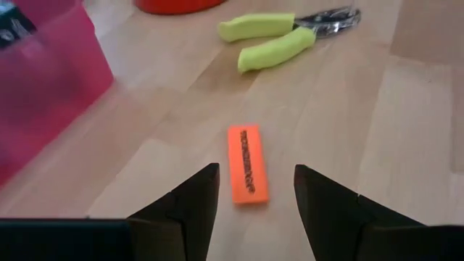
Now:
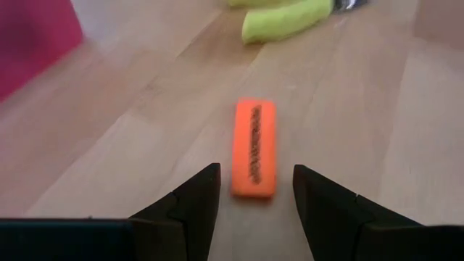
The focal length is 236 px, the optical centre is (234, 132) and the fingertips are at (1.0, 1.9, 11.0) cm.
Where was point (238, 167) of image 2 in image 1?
[235, 179]
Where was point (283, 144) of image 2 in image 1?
[275, 157]
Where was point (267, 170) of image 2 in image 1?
[260, 180]
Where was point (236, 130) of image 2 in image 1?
[230, 150]
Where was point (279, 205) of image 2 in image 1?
[273, 210]
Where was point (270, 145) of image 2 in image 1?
[259, 161]
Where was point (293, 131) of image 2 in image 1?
[283, 146]
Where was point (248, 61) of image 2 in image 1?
[245, 88]
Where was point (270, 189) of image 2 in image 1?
[263, 197]
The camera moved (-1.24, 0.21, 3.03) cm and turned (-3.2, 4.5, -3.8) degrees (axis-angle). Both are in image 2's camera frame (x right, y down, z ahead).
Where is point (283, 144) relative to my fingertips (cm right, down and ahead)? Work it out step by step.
Match in image 1: (275, 157)
Lens distortion: small
Without the rotation = (275, 157) rotated by (3.2, -4.5, 3.8) degrees = (255, 146)
Disparity in x = 255 - 283 = -28 px
Pixels from centre = 255 - 234 = 21 px
Depth = (focal length · move right - pixels from centre · move ahead) / disparity = (236 · (-1.24) - 21 · 3.03) / (-28) = (-292.64 - 63.63) / (-28) = -356.27 / (-28) = 12.7 cm
Right of the camera = (x - centre x) · depth / focal length = (283 - 234) · 12.7 / 236 = 2.6 cm
Down from the camera = (y - centre y) · depth / focal length = (144 - 132) · 12.7 / 236 = 0.6 cm
From the fingertips = (right, down, depth) - fingertips = (2.6, 0.6, 12.7) - (1.0, 1.9, 11.0) = (1.6, -1.3, 1.7) cm
Would closing now pinch that exact spot? no
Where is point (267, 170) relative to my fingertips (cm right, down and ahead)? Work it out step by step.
Match in image 1: (260, 180)
Lens distortion: small
Without the rotation = (260, 180) rotated by (3.2, -4.5, 3.8) degrees = (238, 167)
Disparity in x = 238 - 267 = -29 px
Pixels from centre = 238 - 234 = 4 px
Depth = (focal length · move right - pixels from centre · move ahead) / disparity = (236 · (-1.24) - 4 · 3.03) / (-29) = (-292.64 - 12.12) / (-29) = -304.76 / (-29) = 10.5 cm
Right of the camera = (x - centre x) · depth / focal length = (267 - 234) · 10.5 / 236 = 1.5 cm
Down from the camera = (y - centre y) · depth / focal length = (170 - 132) · 10.5 / 236 = 1.7 cm
From the fingertips = (right, down, depth) - fingertips = (1.5, 1.7, 10.5) - (1.0, 1.9, 11.0) = (0.5, -0.2, -0.5) cm
Would closing now pinch that exact spot? yes
